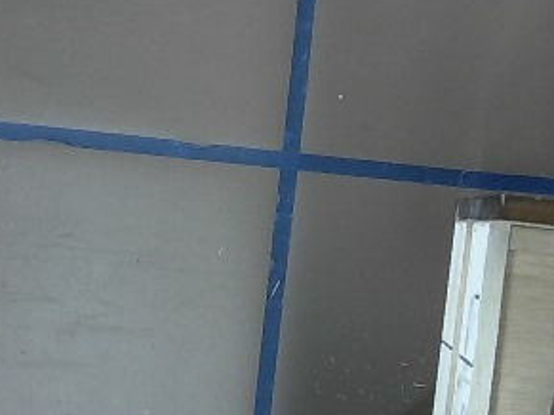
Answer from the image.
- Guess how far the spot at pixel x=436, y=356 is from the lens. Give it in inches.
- 20.0 inches
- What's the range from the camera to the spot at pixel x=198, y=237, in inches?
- 19.8 inches
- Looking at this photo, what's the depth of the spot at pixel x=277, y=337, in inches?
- 19.9 inches
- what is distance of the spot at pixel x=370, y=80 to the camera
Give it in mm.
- 498 millimetres
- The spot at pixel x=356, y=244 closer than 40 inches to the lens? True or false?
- True
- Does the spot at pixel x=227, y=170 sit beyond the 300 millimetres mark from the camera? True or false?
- True
